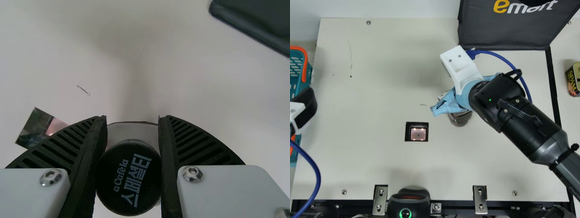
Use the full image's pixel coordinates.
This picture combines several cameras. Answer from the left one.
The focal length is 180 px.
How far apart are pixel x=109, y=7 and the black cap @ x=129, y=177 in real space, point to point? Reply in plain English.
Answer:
Best guess: 26.4 cm.
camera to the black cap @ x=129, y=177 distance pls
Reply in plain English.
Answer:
It's roughly 9.2 cm from the lens.
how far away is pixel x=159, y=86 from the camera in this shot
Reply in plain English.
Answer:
Roughly 27.0 cm from the viewpoint.
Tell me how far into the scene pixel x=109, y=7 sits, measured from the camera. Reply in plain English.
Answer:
27.0 cm or so.
